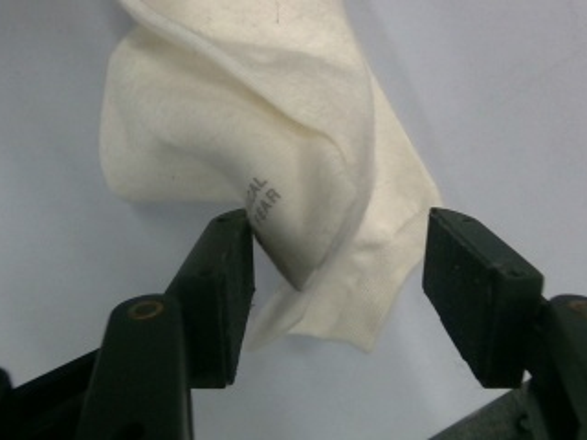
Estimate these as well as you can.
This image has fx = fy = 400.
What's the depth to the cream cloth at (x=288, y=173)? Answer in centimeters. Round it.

9 cm

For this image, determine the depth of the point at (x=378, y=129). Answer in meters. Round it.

0.15 m

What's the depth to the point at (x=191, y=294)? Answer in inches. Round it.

3 in

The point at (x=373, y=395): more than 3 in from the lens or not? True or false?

true

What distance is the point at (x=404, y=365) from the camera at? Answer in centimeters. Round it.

17 cm

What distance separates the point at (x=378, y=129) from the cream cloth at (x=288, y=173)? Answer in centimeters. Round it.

7 cm

